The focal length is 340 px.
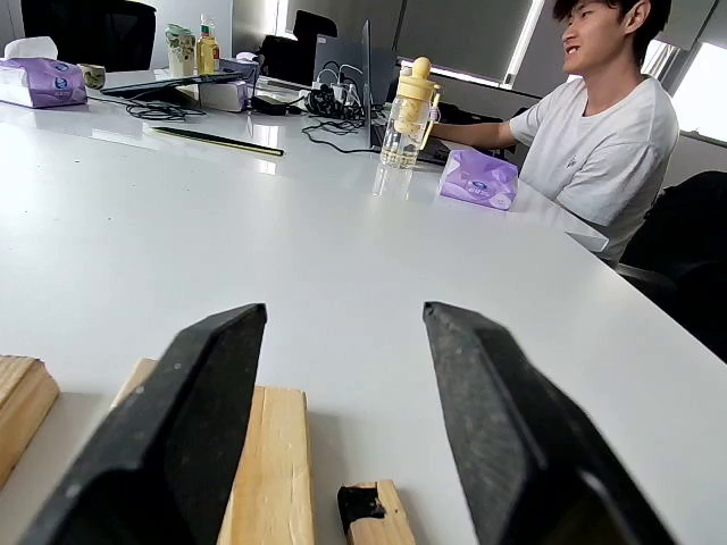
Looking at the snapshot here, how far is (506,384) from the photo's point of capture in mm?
60

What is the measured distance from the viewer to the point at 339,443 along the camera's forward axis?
0.173 m

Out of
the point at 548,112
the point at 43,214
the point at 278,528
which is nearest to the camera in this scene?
the point at 278,528

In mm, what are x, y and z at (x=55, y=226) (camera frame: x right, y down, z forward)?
(-247, -54, 281)

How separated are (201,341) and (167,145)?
556 millimetres

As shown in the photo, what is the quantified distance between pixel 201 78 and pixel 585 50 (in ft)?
2.878

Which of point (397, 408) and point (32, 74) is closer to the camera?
point (397, 408)

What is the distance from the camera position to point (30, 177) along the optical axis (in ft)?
1.122

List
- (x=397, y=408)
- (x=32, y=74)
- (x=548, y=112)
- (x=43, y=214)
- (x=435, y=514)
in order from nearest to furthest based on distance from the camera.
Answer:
(x=435, y=514)
(x=397, y=408)
(x=43, y=214)
(x=32, y=74)
(x=548, y=112)

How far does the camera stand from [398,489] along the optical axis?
0.160 m

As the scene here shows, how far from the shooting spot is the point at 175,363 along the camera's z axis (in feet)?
0.214

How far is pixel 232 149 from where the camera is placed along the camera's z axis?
57.1 centimetres

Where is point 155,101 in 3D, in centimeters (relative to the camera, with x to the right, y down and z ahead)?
(-43.3, -40.9, 73.8)

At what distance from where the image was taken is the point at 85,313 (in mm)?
212

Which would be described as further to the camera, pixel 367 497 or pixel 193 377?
pixel 367 497

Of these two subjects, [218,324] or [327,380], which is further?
[327,380]

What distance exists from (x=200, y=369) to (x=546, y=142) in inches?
42.51

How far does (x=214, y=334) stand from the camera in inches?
2.89

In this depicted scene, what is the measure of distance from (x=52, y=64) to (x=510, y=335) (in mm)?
808

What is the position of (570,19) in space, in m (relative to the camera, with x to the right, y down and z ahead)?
(0.509, -0.650, 0.815)

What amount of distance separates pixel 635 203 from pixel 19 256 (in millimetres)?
1065

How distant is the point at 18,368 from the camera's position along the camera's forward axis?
0.470 ft

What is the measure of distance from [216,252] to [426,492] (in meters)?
0.243
